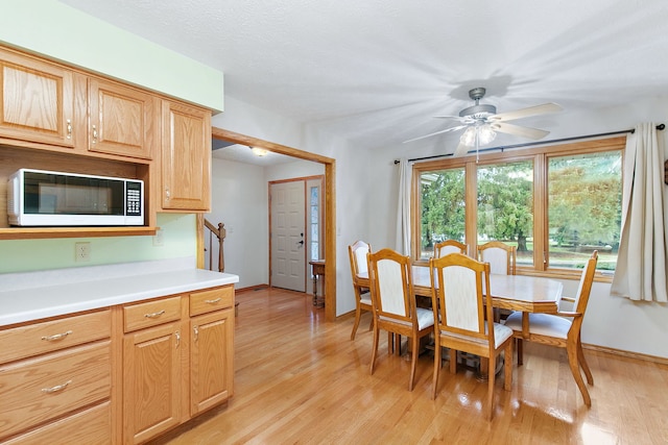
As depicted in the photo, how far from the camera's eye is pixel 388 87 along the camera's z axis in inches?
107

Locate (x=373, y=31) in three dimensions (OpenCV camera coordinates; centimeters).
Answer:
(23, -114, 194)

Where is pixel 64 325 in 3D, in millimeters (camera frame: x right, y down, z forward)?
(-1241, 475, 1494)

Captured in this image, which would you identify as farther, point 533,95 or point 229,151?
point 229,151

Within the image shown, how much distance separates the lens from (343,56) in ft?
7.34

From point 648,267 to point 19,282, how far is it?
470 centimetres

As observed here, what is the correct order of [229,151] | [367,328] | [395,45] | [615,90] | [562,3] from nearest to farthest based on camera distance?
1. [562,3]
2. [395,45]
3. [615,90]
4. [367,328]
5. [229,151]

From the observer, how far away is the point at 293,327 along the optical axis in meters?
3.90

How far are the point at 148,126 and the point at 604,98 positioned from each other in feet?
12.5

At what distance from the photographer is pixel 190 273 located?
7.64 ft

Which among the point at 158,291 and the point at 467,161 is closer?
the point at 158,291

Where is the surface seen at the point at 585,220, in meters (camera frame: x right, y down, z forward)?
(2.65, -0.02, 3.42)

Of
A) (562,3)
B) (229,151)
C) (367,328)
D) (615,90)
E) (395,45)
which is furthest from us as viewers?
(229,151)

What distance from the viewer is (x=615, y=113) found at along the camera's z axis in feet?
10.5

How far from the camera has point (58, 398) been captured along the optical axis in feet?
4.88

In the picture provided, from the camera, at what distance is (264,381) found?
8.50 ft

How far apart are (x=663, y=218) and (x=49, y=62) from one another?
465 centimetres

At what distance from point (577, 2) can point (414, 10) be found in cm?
82

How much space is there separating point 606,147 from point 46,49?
4.49 meters

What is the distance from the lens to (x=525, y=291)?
8.28ft

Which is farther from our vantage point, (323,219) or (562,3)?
(323,219)

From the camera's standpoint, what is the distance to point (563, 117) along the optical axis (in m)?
3.42

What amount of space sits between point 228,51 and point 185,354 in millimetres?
1955
